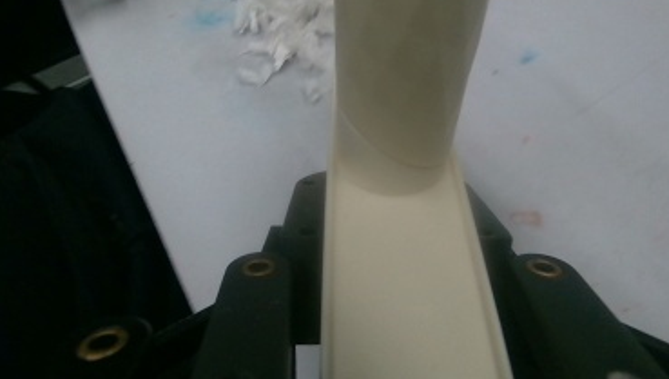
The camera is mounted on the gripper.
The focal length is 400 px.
Operator: Which of pixel (263, 205) or pixel (436, 169) is the shorter distance from the camera?
Robot: pixel (436, 169)
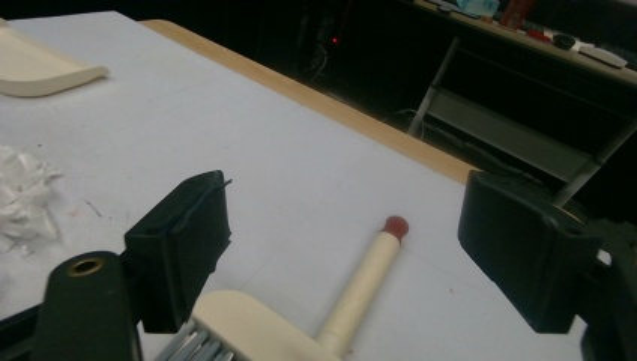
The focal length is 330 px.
Operator: Which of pixel (293, 51) or pixel (266, 179) is the shorter distance from the camera?
Robot: pixel (266, 179)
